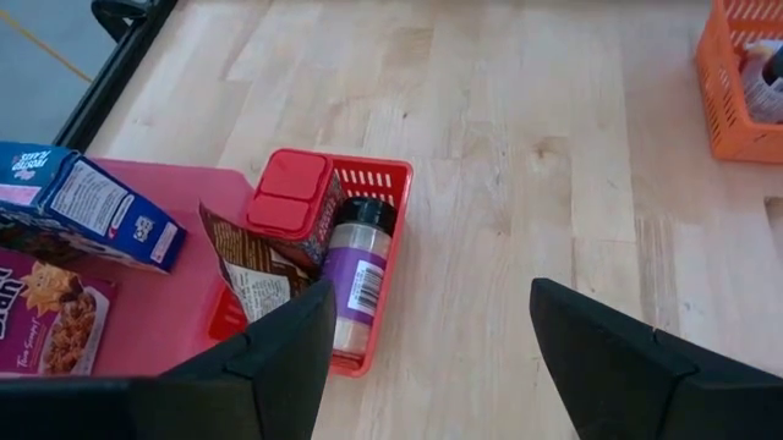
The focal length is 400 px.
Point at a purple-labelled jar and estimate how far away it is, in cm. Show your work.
Location: (355, 267)
Opposite edges: (336, 349), (369, 198)
Size in pixels = sqrt((369 - 336)**2 + (349 - 198)**2) = 155 px
Physical size ~ 11.1 cm
Depth = focal length * physical size / size in pixels = 400 * 11.1 / 155 = 28.6 cm
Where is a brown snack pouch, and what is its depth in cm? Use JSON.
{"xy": [264, 280], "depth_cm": 24.9}
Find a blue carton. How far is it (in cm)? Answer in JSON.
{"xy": [66, 202], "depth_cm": 24.5}
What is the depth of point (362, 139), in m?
0.379
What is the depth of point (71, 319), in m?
0.292
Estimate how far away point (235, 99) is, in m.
0.424
